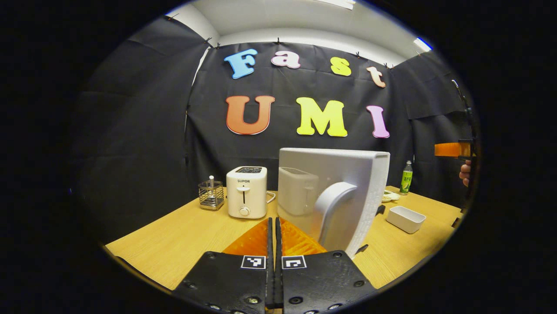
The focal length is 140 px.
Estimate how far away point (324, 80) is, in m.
0.797
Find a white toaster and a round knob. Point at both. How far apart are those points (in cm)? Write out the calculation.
White toaster: at (246, 178), depth ≈ 36.5 cm
Round knob: at (244, 210), depth ≈ 36.2 cm
Gap across the image ≈ 10.8 cm
Depth gap = 36.5 - 36.2 = 0.3 cm
Straight-line distance = √(gap across the image² + depth gap²) = √(10.8² + 0.3²) = 10.8 cm
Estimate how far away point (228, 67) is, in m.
0.746
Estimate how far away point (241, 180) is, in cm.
36.2
